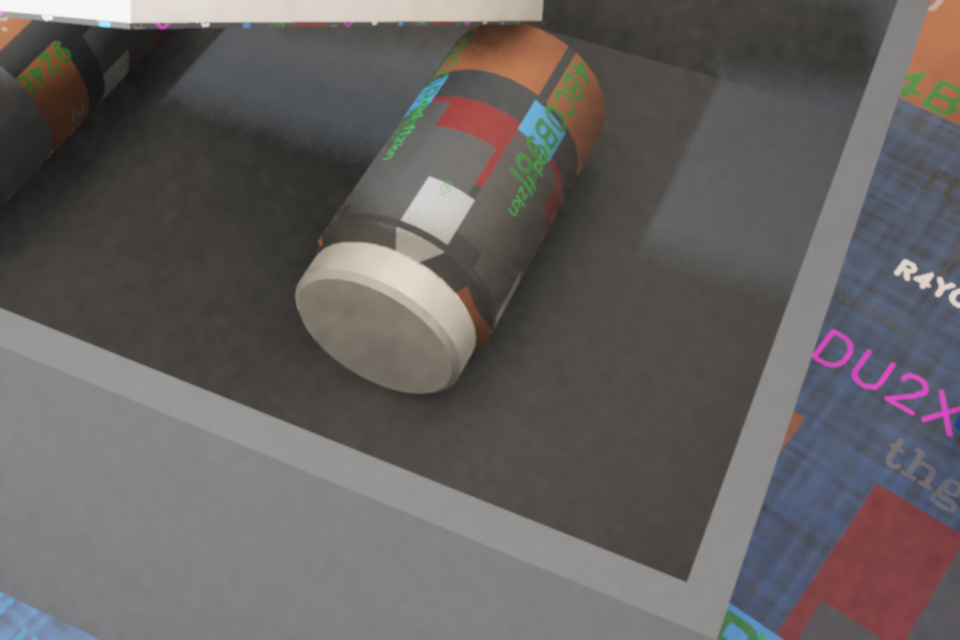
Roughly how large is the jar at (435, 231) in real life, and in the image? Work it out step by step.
True size ≈ 13.0 cm
Edge pixels: (357, 373), (545, 33)
Apparent size = sqrt((545 - 357)^2 + (373 - 33)^2) = 389 px
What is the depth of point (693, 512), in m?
0.339
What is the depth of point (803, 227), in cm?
40.5
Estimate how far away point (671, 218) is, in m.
0.409
